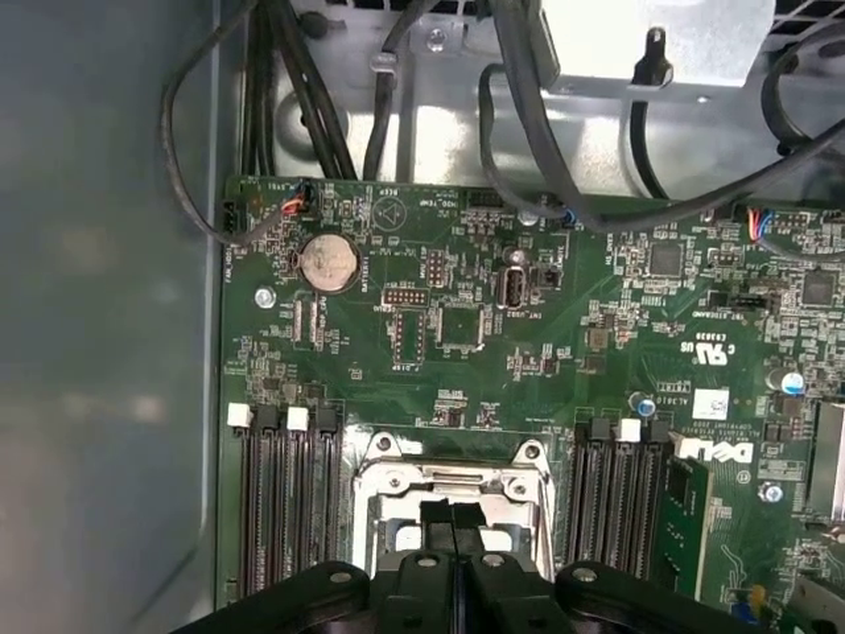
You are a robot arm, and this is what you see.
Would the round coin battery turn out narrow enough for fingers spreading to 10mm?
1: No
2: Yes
1
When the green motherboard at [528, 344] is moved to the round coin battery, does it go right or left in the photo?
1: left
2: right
1
